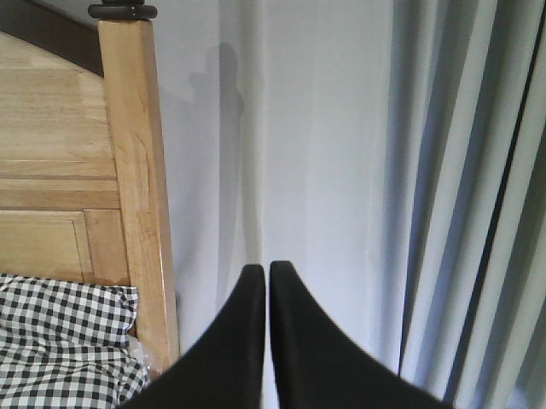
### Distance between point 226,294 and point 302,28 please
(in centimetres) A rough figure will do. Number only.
53

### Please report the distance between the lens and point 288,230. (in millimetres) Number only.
788

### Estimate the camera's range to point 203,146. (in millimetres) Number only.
804

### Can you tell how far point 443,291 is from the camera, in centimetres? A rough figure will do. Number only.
99

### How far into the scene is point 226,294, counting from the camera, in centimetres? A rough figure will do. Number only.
86

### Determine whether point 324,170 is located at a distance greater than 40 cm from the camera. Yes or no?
yes

